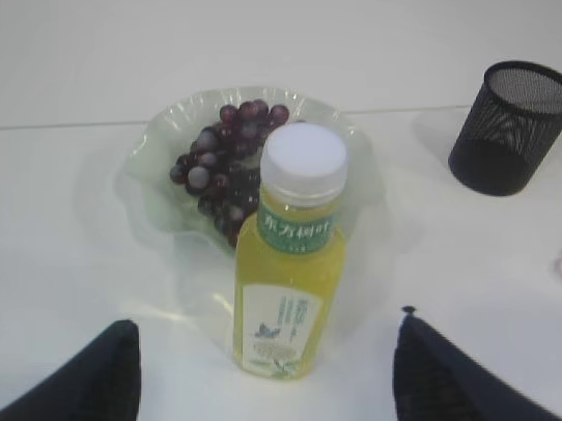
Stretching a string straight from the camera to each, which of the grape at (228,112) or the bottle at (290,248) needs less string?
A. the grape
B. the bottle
B.
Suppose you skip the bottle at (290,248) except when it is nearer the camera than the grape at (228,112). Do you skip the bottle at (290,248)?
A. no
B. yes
A.
